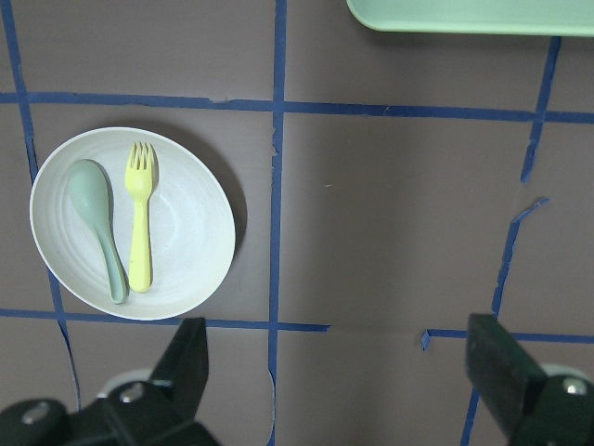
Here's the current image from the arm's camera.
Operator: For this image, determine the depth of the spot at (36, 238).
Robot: About 42.3 centimetres
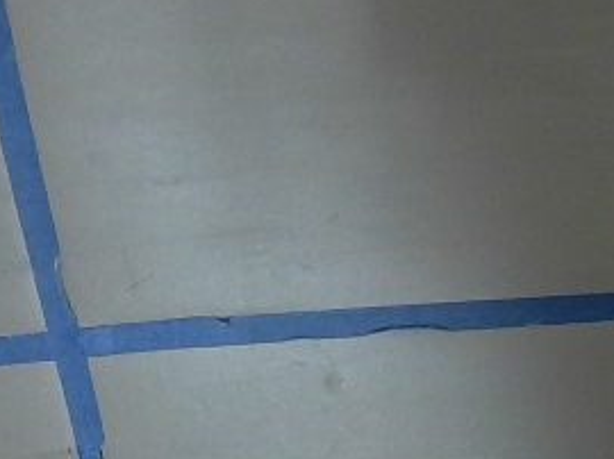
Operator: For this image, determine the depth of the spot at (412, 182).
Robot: About 31.3 centimetres
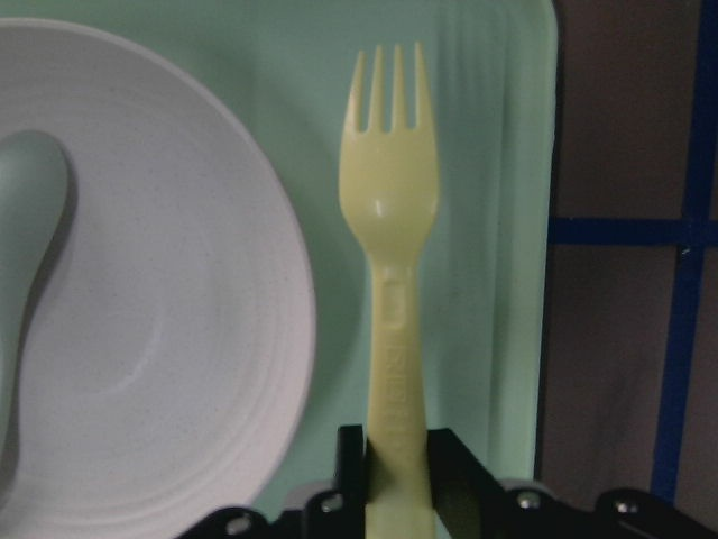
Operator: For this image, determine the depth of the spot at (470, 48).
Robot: About 18.4 centimetres
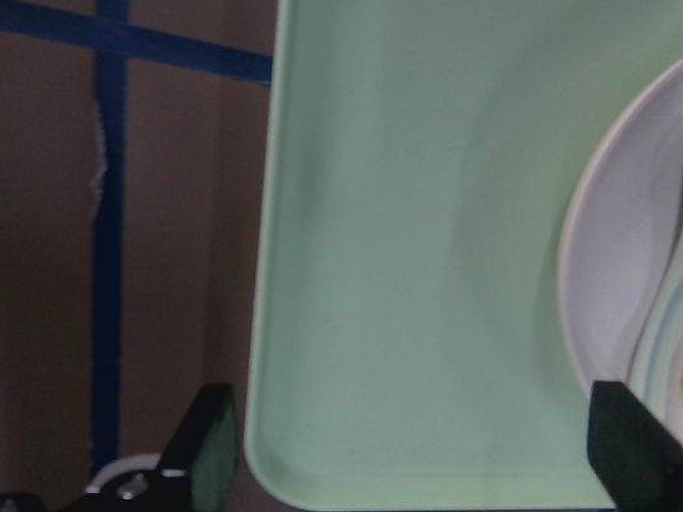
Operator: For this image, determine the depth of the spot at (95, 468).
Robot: About 23.2 centimetres
